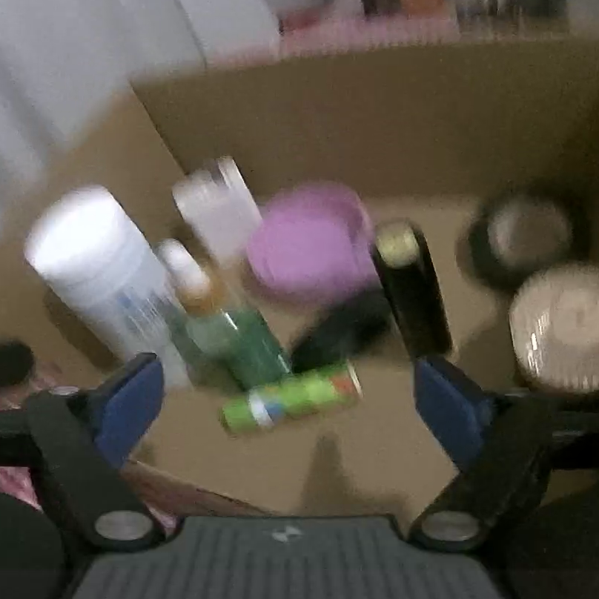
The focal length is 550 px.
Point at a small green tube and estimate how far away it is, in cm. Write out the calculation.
Position in the image: (291, 396)
Opposite edges: (222, 422), (357, 377)
Size in pixels = sqrt((357 - 222)^2 + (422 - 377)^2) = 142 px
Actual size ≈ 7.1 cm
Depth = focal length * actual size / size in pixels = 550 * 7.1 / 142 = 27.5 cm
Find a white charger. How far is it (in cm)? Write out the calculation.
Position in the image: (216, 211)
Opposite edges: (193, 232), (253, 198)
Size in pixels = sqrt((253 - 193)^2 + (232 - 198)^2) = 69 px
Actual size ≈ 4.5 cm
Depth = focal length * actual size / size in pixels = 550 * 4.5 / 69 = 35.9 cm
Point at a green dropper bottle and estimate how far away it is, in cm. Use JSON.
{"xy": [230, 322], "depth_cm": 24.8}
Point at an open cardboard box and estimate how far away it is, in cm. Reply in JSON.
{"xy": [428, 130], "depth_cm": 29.4}
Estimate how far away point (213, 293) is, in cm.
24.1
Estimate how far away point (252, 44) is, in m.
1.533
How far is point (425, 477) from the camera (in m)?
0.217
